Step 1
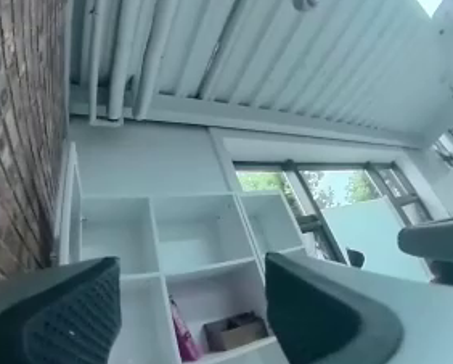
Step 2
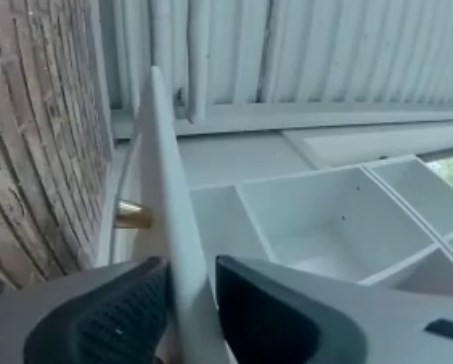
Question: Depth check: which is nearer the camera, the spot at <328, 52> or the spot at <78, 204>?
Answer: spot at <78, 204>

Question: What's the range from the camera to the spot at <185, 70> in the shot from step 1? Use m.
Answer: 1.57

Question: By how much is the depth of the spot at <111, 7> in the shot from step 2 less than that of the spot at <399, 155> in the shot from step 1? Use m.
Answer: 2.83

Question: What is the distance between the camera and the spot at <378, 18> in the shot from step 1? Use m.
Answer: 1.64

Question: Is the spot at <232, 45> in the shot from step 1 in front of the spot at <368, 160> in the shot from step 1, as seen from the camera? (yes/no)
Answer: yes

